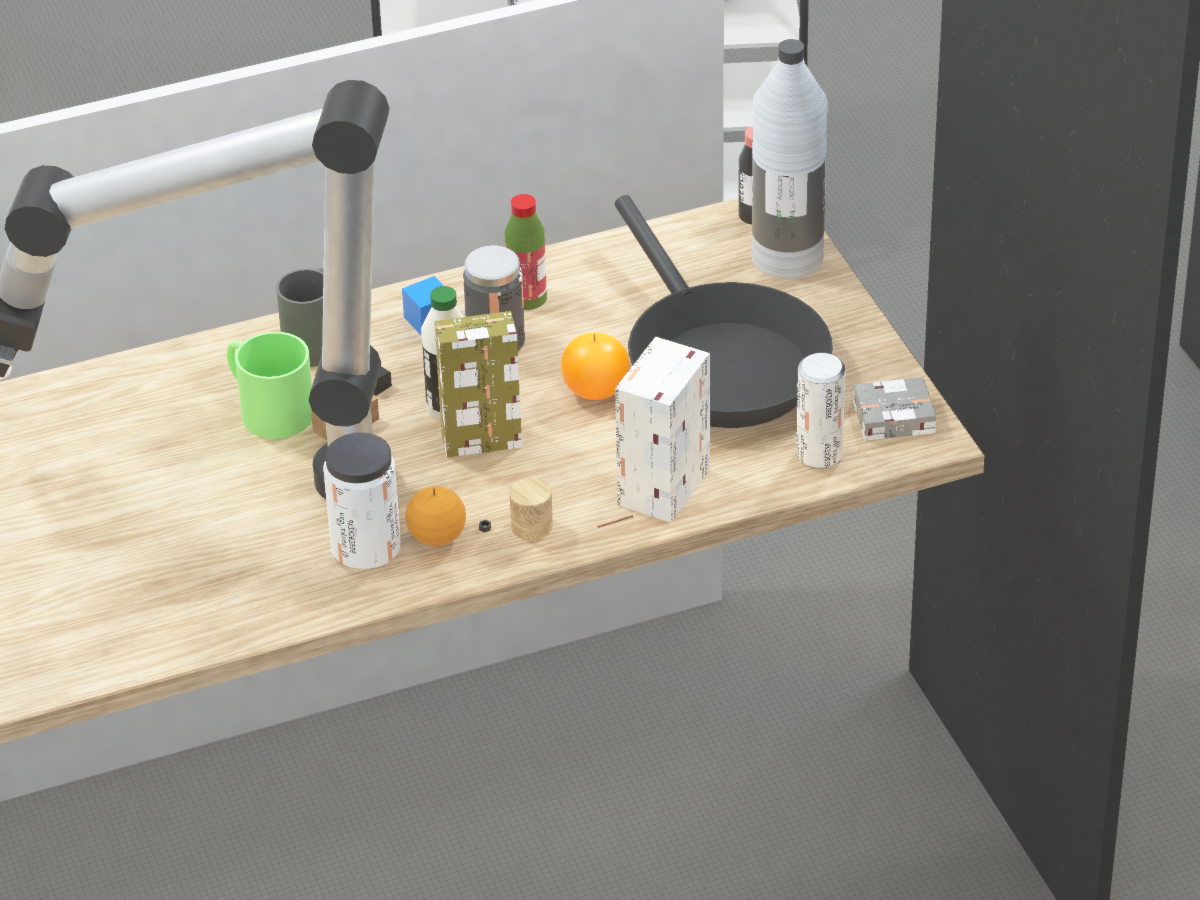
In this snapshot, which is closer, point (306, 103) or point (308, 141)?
point (308, 141)

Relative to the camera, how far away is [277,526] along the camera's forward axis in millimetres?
4088

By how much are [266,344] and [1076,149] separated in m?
0.97

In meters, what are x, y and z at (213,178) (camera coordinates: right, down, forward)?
(-0.410, -0.288, 3.844)

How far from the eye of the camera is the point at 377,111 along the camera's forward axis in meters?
3.80

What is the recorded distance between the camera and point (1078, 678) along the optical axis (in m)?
4.61

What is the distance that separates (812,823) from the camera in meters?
5.01

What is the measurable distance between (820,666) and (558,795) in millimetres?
452

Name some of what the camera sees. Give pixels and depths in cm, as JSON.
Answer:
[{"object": "box", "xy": [894, 409], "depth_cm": 417.8}, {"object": "can", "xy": [820, 410], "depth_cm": 408.1}]

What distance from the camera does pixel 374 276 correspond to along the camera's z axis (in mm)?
4729

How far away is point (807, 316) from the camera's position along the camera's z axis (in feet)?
14.09

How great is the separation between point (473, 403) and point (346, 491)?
0.787 ft

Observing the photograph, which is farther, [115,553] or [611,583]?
[611,583]

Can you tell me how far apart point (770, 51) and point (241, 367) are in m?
2.44

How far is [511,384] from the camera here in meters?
4.12

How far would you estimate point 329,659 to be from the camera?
5.13 meters

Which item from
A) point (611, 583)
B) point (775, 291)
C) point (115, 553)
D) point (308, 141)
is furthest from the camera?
point (611, 583)

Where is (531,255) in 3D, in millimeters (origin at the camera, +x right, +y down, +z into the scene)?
(-82, -232, 4320)
